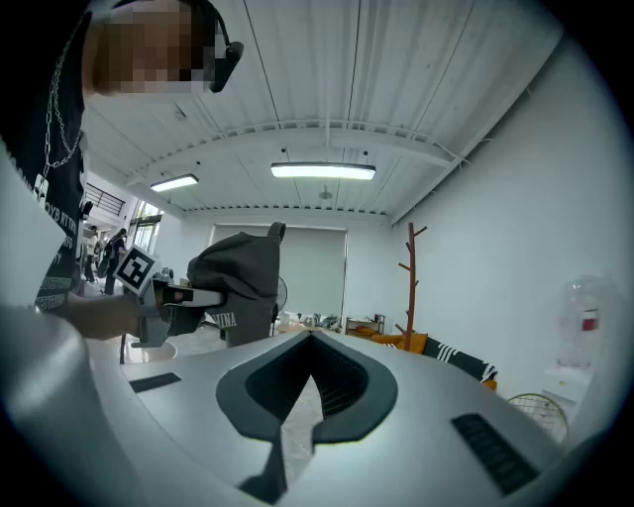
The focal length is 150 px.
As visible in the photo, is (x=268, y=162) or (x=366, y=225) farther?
(x=366, y=225)

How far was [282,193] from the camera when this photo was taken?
8.730ft

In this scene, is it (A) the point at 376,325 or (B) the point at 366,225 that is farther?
(B) the point at 366,225

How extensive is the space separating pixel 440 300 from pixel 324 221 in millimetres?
2575

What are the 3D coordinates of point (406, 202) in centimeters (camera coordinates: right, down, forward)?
(161.2, -94.6, 234.3)

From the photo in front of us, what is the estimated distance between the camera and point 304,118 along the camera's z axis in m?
1.21

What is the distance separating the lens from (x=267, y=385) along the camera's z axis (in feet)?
0.22

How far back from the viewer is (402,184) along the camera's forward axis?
2.05 meters

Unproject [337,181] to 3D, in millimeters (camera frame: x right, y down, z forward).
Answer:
(341, -1178, 2226)

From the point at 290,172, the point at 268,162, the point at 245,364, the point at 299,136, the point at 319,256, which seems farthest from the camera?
the point at 319,256

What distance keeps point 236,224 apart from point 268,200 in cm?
109.8

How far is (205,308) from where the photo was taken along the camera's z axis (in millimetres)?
222

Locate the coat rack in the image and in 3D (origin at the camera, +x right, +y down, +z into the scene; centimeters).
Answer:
(413, 282), at (59.1, 16.4, 80.6)

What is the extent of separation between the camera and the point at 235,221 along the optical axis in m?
3.32

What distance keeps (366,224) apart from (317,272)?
1.52 metres

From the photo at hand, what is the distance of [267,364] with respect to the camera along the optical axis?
0.228 feet

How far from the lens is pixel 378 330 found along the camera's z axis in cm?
258.3

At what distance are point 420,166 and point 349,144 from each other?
1122mm
